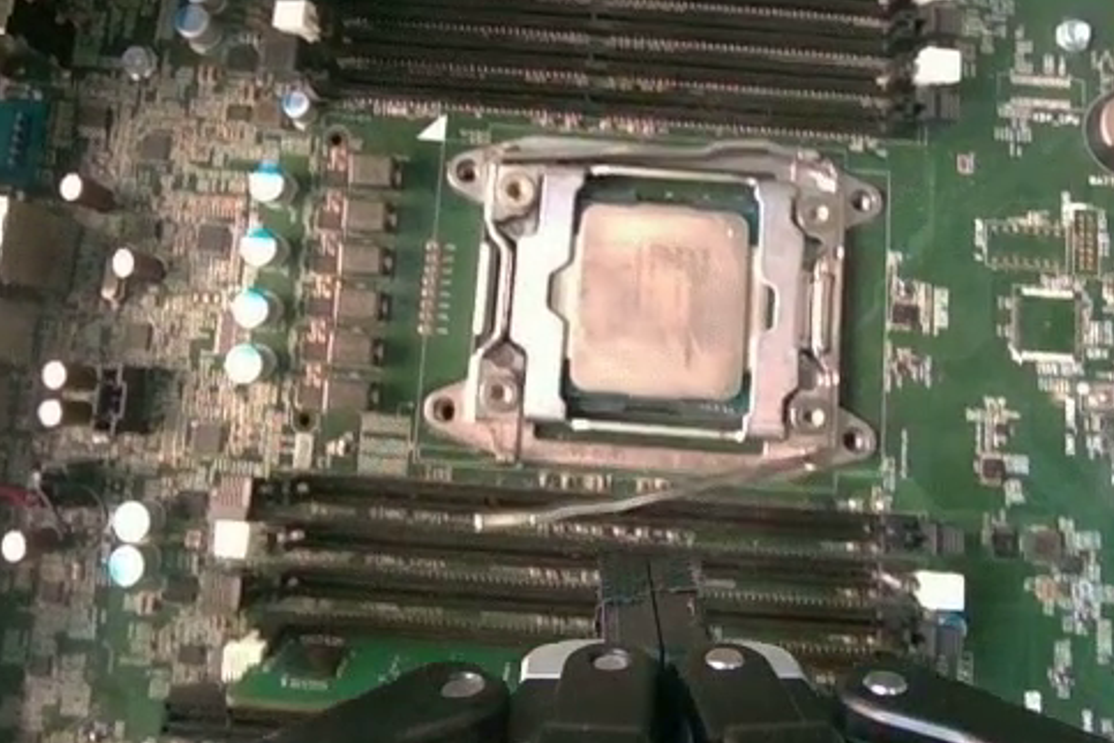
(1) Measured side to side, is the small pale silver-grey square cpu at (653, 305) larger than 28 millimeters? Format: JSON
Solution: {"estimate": true}
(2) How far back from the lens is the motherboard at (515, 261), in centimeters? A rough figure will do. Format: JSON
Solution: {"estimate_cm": 21}
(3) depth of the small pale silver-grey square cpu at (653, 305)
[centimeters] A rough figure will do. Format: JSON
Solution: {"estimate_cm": 21}
